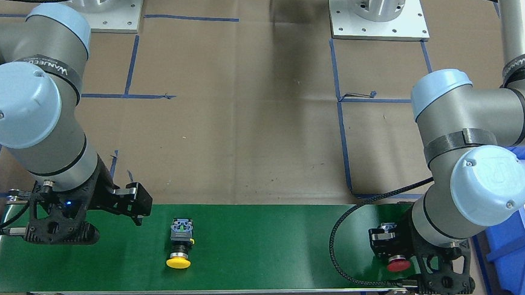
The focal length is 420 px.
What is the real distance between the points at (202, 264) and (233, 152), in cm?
26.6
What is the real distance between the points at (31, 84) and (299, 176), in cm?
57.5
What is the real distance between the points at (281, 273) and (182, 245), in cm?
17.4
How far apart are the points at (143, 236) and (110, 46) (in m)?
0.52
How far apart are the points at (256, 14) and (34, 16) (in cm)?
68.0
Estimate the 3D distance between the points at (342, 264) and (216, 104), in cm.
44.4
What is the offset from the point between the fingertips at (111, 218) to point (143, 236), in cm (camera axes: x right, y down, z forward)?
3.1, 4.4, 6.7
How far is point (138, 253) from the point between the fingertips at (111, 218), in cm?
9.0
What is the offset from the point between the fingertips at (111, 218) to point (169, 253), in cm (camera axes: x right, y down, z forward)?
8.2, 6.9, 4.6
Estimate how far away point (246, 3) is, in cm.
112.7
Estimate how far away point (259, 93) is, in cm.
98.6
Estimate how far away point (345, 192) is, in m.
0.87
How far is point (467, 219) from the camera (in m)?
0.46
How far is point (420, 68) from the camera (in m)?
1.04
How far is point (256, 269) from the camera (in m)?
0.72
